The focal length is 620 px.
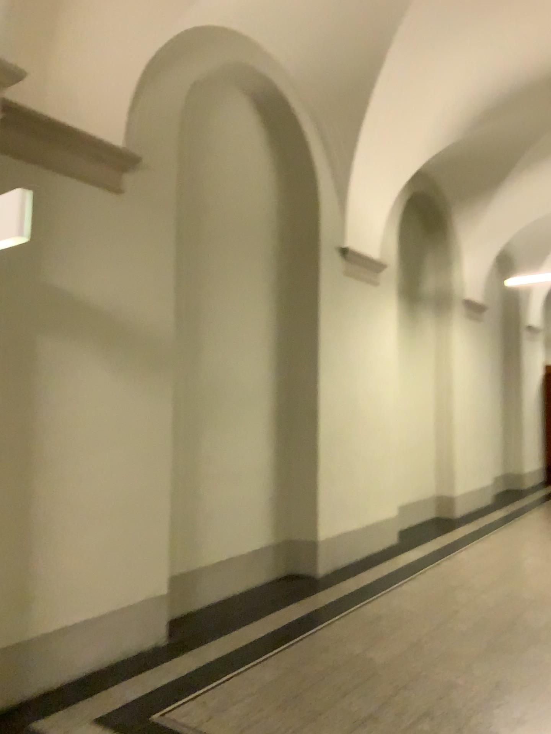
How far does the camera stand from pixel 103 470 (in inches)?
142

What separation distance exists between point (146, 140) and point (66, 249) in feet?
3.27

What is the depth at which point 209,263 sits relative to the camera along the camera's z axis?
15.8 ft

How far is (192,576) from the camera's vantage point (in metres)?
4.58

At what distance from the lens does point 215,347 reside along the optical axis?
4852 mm

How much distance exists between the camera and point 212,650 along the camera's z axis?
3.76 metres

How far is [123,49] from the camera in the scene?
12.3 ft

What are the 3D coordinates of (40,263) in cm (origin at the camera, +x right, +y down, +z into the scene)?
(-126, -54, 331)

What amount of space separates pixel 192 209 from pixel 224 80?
1126 mm

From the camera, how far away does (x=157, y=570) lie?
3928 mm

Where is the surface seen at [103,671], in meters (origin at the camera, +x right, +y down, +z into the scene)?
(-0.98, 1.73, 3.49)

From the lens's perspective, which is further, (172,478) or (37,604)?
(172,478)

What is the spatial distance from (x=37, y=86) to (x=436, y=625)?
4163 mm

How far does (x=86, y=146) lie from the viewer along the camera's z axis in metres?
3.54

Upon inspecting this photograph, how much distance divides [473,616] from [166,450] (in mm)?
2497

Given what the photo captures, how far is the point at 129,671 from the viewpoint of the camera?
3.49 metres

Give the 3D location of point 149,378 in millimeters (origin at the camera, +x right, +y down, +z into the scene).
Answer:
(-812, 87, 3943)

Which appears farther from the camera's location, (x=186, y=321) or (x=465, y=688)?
(x=186, y=321)

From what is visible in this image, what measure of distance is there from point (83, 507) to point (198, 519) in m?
1.31

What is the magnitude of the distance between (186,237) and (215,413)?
4.47ft
